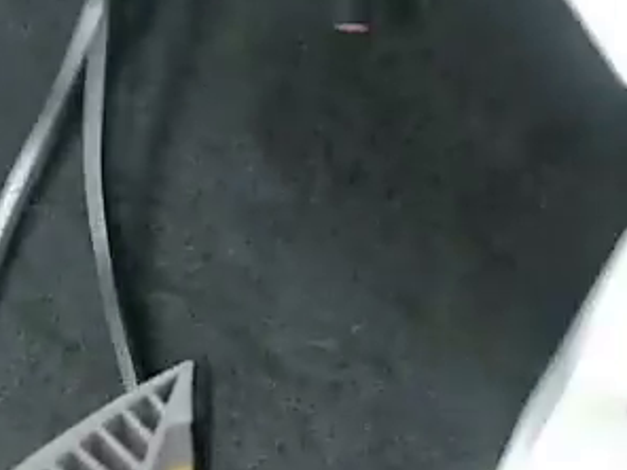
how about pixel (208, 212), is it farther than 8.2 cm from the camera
Yes.
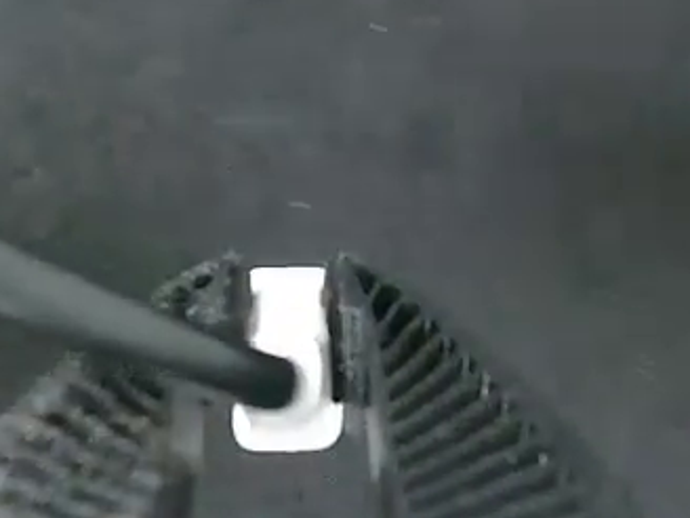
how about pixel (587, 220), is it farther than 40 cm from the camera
No.
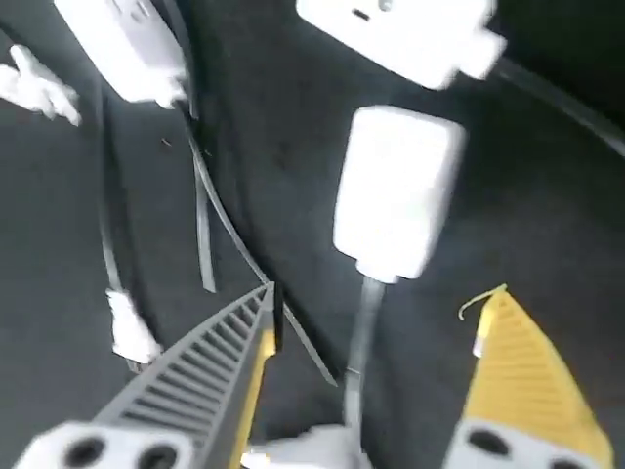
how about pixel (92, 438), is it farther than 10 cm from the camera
No.
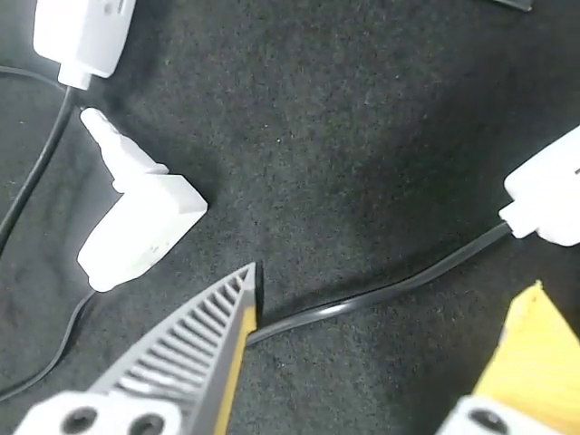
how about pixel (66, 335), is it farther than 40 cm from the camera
No.
